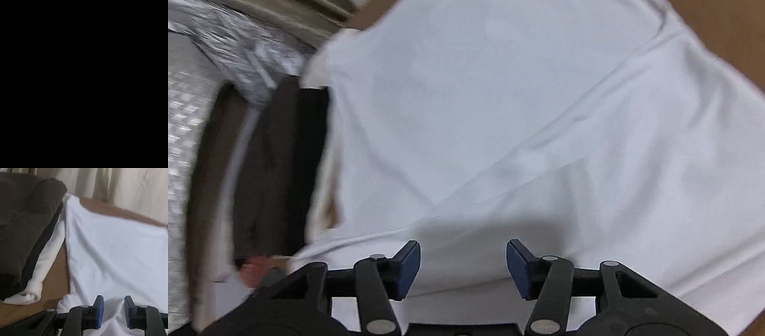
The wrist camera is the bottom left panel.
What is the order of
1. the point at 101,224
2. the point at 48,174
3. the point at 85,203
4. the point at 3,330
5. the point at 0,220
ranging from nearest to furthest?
the point at 3,330
the point at 0,220
the point at 101,224
the point at 85,203
the point at 48,174

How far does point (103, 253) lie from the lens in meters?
0.404

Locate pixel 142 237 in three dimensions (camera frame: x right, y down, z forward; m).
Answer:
(0.216, -0.059, 0.559)

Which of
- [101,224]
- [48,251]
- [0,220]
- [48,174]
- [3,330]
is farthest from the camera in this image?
[48,174]

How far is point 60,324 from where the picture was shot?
0.295ft

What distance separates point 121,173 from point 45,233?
2.359ft

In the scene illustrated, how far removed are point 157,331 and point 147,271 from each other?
0.358 metres

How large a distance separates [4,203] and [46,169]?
1181mm

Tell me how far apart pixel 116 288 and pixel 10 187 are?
0.350m

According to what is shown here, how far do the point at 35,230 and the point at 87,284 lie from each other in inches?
5.93

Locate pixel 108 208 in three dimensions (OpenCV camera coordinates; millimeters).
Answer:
(113, -216, 750)

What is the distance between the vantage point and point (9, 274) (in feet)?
0.697

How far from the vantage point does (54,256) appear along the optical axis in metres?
0.371

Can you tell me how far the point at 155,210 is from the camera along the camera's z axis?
0.963 m

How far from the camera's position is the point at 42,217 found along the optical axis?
327mm

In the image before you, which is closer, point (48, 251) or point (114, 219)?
point (48, 251)

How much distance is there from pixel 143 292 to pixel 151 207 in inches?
31.65

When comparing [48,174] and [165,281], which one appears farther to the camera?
[48,174]

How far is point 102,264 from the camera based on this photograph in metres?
0.373

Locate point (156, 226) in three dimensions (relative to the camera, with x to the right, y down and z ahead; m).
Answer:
(0.367, -0.136, 0.732)

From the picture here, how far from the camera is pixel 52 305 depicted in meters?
0.268

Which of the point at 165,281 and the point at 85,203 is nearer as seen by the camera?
the point at 165,281

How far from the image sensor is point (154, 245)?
529mm
